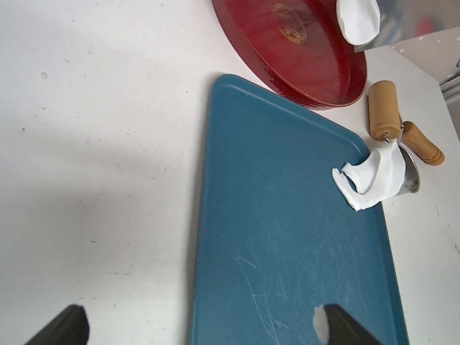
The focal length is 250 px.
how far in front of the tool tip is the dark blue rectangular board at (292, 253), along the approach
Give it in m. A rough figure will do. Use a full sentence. Looking down the gripper's axis, the fingertips are behind the dark blue rectangular board at (292, 253) by 0.13 m.
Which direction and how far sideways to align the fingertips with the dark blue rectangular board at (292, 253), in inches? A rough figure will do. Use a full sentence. The side offset from the fingertips to the dark blue rectangular board at (292, 253) works out to 3 in to the right.
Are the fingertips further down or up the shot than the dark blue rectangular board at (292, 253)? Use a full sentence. The fingertips are further down in the shot.
